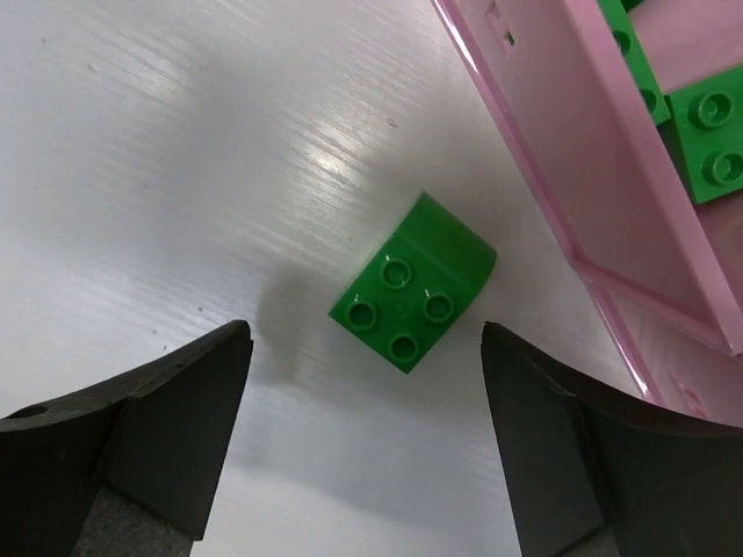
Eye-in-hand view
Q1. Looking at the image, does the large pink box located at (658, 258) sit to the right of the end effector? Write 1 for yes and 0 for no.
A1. 1

